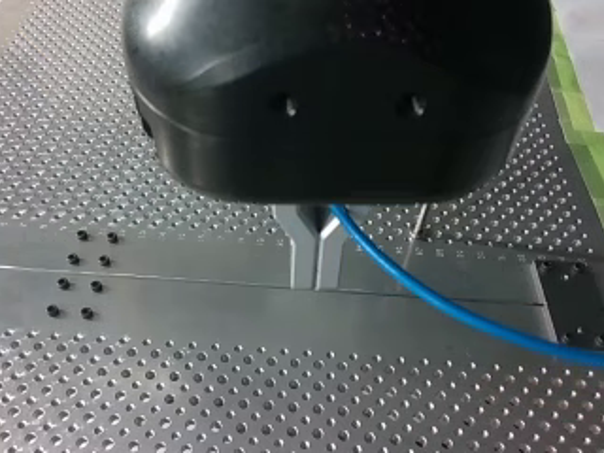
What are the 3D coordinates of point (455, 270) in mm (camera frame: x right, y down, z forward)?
(149, 43, 565)

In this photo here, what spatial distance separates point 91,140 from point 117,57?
177 millimetres

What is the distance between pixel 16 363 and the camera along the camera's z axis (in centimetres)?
46.8

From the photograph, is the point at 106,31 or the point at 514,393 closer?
the point at 514,393

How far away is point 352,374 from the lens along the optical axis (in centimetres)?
48.1

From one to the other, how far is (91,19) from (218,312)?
55.7 centimetres

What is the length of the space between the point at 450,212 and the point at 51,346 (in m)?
0.413

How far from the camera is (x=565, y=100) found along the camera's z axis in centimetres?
76.7

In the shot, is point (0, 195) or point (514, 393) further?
point (0, 195)

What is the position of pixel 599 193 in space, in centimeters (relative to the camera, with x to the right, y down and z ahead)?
(32.7, -3.6, 65.2)

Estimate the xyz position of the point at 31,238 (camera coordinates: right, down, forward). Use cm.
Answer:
(-26.9, 1.2, 55.8)

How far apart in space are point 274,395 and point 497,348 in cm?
20.0

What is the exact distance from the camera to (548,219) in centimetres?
61.9

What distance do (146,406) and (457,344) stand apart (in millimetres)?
270

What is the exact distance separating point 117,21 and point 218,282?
0.509 m

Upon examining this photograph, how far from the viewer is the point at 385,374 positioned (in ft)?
1.584

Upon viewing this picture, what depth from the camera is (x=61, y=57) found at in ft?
2.540

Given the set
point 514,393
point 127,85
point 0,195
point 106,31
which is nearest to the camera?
point 514,393

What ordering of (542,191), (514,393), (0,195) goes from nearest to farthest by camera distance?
(514,393)
(0,195)
(542,191)

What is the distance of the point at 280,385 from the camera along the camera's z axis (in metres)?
0.470

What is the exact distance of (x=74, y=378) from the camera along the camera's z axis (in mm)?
462

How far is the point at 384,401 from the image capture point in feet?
1.536

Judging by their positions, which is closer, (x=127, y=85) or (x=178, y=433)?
(x=178, y=433)
